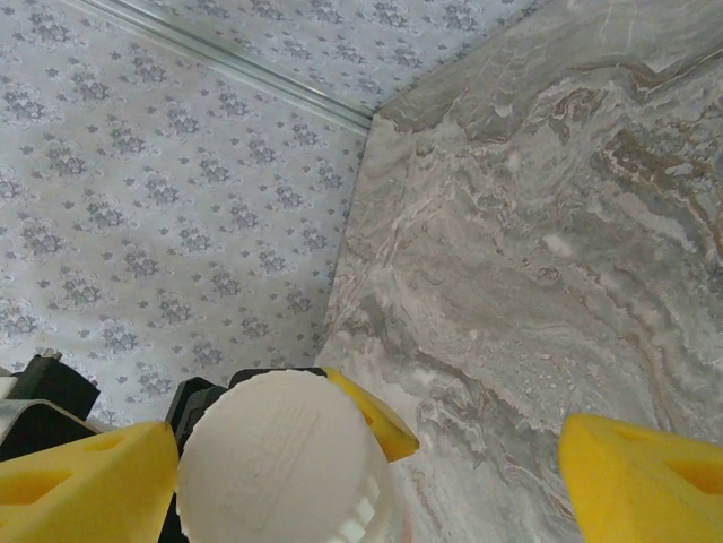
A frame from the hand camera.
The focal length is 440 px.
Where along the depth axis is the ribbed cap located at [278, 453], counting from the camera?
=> approx. 0.092 m
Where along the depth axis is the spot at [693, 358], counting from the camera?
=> approx. 0.253 m
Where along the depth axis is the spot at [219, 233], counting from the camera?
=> approx. 0.721 m
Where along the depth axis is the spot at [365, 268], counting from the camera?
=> approx. 0.652 m
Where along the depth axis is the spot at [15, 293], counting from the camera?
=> approx. 0.595 m
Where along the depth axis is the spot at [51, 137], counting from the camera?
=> approx. 0.614 m
